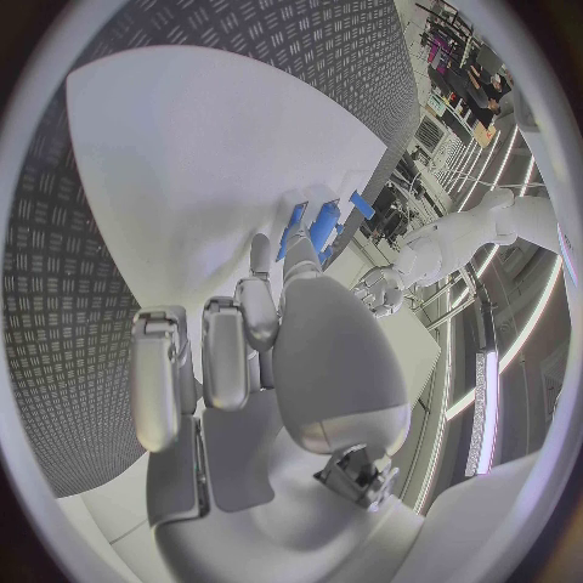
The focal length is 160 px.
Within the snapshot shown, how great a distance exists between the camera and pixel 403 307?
105.0 cm

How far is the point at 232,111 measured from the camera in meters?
0.052

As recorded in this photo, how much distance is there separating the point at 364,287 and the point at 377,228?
1687 millimetres

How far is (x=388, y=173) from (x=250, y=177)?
529mm

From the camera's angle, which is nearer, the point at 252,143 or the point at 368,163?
the point at 252,143

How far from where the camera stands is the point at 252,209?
0.104 meters

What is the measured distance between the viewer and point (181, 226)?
7.1 cm

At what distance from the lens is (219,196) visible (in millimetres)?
78

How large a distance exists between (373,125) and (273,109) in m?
0.168

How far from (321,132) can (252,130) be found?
2.51 inches

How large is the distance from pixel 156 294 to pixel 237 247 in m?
0.063

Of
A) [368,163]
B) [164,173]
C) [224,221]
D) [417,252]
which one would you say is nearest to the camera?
[164,173]

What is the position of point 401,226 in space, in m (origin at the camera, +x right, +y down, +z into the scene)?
(1.311, -0.583, 1.530)

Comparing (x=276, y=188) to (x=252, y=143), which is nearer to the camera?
(x=252, y=143)

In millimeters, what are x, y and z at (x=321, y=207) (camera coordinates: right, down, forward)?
(33, -62, 142)

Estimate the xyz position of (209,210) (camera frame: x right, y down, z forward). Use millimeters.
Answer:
(-41, -34, 79)

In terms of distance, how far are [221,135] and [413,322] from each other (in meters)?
1.425

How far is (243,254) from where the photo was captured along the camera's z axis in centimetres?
13.0

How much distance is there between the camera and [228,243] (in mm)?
108

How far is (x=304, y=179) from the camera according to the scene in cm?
12.5

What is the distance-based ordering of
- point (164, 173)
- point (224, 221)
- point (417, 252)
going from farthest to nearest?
point (417, 252), point (224, 221), point (164, 173)

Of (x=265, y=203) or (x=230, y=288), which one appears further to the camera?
(x=230, y=288)

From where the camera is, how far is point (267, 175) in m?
0.094
